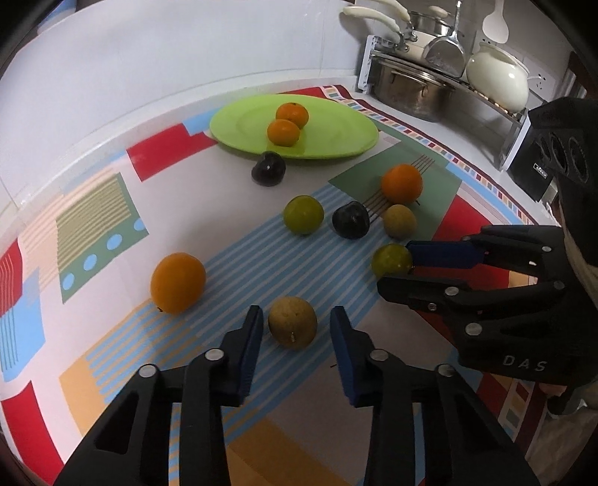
> Give the 3D distance separating the dark purple plum near [268, 169] and the multicoloured patchwork mat near [111, 209]. (Unit: metres) No need to be exact. Tell me briefly.
Roughly 0.16 m.
> Give the 3D distance separating the spot at [128, 142] and the yellow-brown round fruit near [292, 322]. (Unit: metres) No need to be exact. Tell me briefly.
Roughly 0.29 m.
> Give the 3D distance separating the spot at [399, 382] and the spot at [328, 94]. (Unit: metres) No need to be exact. Tell me briefly.
Roughly 0.48 m.
> Give the 3D distance separating the spot at [398, 346] and the spot at [488, 249]. (Unit: metres) No need to be exact. Tell me briefly.
Roughly 0.09 m.
> Give the 3D distance separating the spot at [357, 440] and the spot at [167, 225]. (Unit: metres) No need to be exact. Tell me briefly.
Roughly 0.20 m.
